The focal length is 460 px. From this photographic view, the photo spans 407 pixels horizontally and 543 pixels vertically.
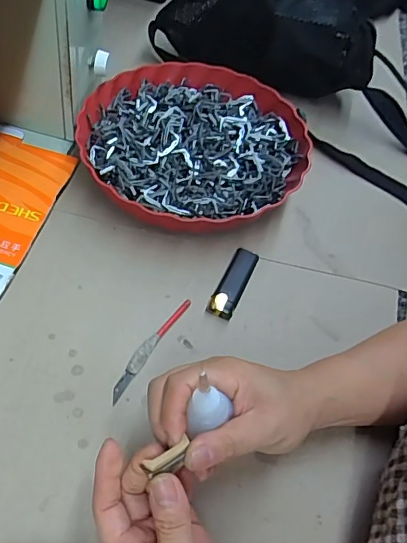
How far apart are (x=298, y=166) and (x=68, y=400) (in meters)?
0.347

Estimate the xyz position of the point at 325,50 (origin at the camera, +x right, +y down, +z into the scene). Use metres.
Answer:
(0.134, -0.261, 0.616)

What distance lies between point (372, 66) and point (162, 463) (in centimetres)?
56.1

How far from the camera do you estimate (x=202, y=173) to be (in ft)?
1.696

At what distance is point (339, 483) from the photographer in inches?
14.45

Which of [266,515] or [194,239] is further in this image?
[194,239]

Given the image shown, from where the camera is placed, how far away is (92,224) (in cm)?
47.8

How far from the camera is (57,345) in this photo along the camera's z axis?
1.269ft

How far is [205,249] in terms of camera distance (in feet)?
1.581

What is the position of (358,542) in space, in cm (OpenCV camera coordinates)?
(10.5, 19.5, 34.2)

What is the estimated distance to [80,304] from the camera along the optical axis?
41.7cm

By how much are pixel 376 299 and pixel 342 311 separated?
1.62 inches

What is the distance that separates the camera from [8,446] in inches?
12.91

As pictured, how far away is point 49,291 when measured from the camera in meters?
0.412

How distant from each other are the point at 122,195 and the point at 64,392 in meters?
0.205

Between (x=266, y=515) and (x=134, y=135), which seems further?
(x=134, y=135)

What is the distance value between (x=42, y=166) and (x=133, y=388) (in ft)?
0.888

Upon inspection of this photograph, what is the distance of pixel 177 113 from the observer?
55.1 centimetres

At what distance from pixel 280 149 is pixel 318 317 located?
203mm

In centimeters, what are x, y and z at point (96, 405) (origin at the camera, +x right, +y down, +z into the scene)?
(-9.2, 11.3, 36.1)
